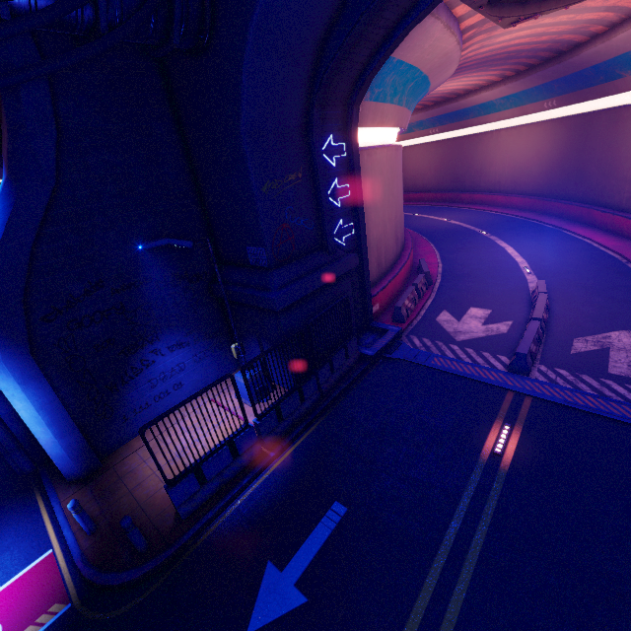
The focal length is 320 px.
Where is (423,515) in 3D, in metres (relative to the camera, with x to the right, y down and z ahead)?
(2.45, 4.52, 7.15)

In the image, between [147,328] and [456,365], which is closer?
[147,328]

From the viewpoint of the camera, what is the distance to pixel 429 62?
44.1 feet

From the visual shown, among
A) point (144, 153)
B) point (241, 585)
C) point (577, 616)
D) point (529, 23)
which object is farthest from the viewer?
point (529, 23)

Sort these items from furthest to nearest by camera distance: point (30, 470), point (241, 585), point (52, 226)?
1. point (30, 470)
2. point (52, 226)
3. point (241, 585)

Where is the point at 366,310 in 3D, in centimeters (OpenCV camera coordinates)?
(231, -25, 1434)

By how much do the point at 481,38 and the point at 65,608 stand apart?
86.2ft

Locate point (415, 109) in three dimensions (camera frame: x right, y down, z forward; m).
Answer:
(12.41, -25.49, 39.12)

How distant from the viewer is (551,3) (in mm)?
10695

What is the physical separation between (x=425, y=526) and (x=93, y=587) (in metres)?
7.36

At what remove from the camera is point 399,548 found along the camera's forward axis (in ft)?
21.7

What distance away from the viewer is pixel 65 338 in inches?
343

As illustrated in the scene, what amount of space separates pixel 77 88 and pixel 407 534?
13.3 metres

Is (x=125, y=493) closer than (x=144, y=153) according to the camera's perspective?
Yes

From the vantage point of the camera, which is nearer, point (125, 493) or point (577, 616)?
point (577, 616)

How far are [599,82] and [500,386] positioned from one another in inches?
986

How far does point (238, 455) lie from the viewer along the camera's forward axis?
8.72 meters

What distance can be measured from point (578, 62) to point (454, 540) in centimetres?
2942

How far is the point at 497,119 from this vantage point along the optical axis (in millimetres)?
32656

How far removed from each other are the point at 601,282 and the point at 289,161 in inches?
652

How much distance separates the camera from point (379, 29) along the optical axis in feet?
28.9

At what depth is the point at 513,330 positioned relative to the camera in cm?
1317

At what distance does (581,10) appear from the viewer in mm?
15008
